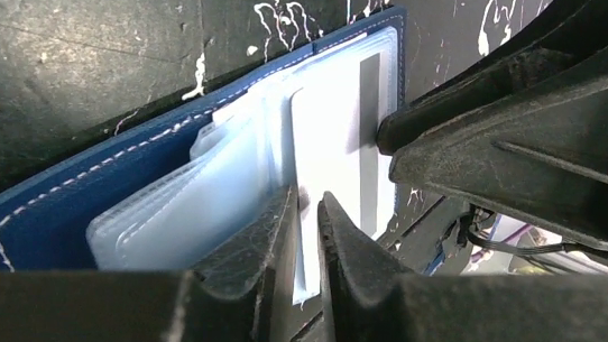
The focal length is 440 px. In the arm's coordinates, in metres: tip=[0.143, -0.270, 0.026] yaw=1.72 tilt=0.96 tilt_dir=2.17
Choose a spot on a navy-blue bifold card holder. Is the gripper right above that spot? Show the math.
Navy-blue bifold card holder: at (156, 195)
Spot straight below the gripper: (301, 199)
Error right in the picture ≈ -0.050 m
Error up in the picture ≈ 0.029 m
Picture right, in the arm's axes = (cos(yaw), sin(yaw)) = (cos(1.72), sin(1.72)) = (-0.149, 0.989)
Picture up, in the arm's axes = (-sin(yaw), cos(yaw)) = (-0.989, -0.149)
Move = error right × picture right + error up × picture up = -0.050 × (-0.149, 0.989) + 0.029 × (-0.989, -0.149) = (-0.021, -0.054) m
Target = tip + move = (0.143, -0.270) + (-0.021, -0.054) = (0.122, -0.324) m
Distance to move = √((-0.021)² + (-0.054)²) = 0.058 m
Lined up (within 0.02 m)? 0.058 ≥ 0.02, so no
